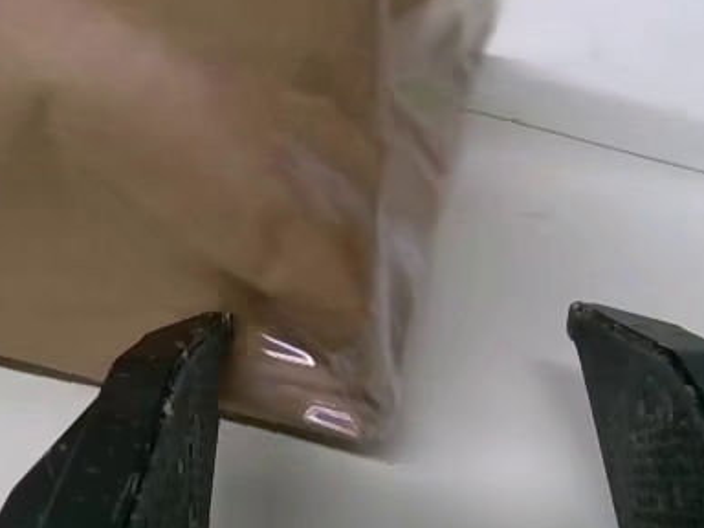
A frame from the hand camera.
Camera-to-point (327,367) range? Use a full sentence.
Point (327,367) appears at a camera distance of 0.103 meters.
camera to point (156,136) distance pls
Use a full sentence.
The range from the camera to point (156,136) is 0.089 meters.
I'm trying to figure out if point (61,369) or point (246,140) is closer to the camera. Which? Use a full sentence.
Between point (246,140) and point (61,369), the nearer to the camera turns out to be point (246,140).
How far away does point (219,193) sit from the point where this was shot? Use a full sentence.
The z-distance from the camera to point (219,193) is 0.091 meters.
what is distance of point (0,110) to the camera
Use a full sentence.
By my estimate, point (0,110) is 0.091 meters from the camera.
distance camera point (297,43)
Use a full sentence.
The depth of point (297,43) is 0.079 meters.
